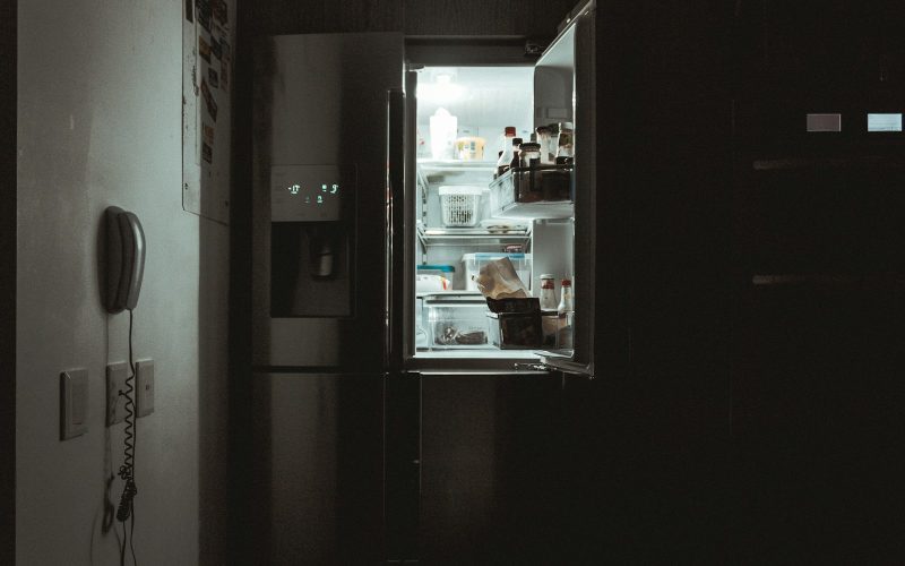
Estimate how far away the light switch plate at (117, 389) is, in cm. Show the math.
Endpoints: (117, 362), (117, 424)
Actual size ~ 12.4 cm
Size in the image = 424 - 362 = 62 px
Focal length ~ 620 px
Depth = focal length * actual size / size in the image = 620 * 12.4 / 62 = 124.0 cm
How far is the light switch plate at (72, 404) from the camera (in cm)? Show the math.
Endpoints: (73, 369), (73, 438)
Actual size ~ 12.1 cm
Size in the image = 438 - 369 = 69 px
Depth = focal length * actual size / size in the image = 620 * 12.1 / 69 = 108.7 cm
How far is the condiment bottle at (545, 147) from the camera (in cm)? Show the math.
Endpoints: (542, 126), (547, 164)
Actual size ~ 11.3 cm
Size in the image = sqrt((547 - 542)**2 + (164 - 126)**2) = 38 px
Depth = focal length * actual size / size in the image = 620 * 11.3 / 38 = 184.4 cm
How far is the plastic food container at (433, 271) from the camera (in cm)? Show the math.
Endpoints: (416, 267), (454, 272)
Actual size ~ 15.1 cm
Size in the image = sqrt((454 - 416)**2 + (272 - 267)**2) = 38 px
Depth = focal length * actual size / size in the image = 620 * 15.1 / 38 = 246.4 cm
